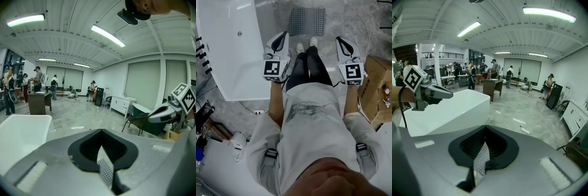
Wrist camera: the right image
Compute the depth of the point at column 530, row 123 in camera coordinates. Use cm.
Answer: 122
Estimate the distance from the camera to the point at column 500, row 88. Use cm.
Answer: 253
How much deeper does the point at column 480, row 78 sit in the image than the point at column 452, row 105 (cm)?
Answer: 355
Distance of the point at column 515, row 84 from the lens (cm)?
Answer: 537
